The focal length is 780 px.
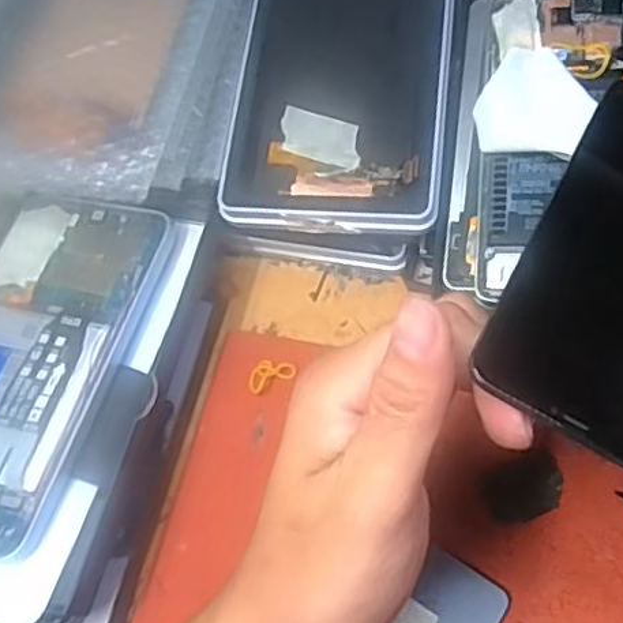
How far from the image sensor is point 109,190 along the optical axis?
0.339 m

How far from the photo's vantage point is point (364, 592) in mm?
225

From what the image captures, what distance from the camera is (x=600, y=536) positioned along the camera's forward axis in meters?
0.319

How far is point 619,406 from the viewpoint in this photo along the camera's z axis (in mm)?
227

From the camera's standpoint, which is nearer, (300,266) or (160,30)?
(160,30)

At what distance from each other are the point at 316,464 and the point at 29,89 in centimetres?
22.3

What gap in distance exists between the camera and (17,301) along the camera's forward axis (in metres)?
0.377

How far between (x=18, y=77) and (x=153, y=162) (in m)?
0.074

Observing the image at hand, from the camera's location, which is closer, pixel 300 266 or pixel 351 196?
pixel 351 196

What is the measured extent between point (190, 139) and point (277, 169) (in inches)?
1.56

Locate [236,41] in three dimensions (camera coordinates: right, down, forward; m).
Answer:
(-0.034, -0.130, 0.382)

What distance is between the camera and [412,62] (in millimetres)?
366

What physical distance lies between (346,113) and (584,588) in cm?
23.6

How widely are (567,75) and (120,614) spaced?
301mm

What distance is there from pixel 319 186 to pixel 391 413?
16.0 centimetres

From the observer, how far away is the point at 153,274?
1.221 feet

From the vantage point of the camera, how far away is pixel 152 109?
13.87 inches

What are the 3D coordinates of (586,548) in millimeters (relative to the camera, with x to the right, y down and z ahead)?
(117, 101, 319)

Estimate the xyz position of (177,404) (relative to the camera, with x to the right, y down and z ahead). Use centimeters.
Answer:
(-5.8, 4.1, 37.7)

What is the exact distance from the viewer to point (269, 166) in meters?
0.366
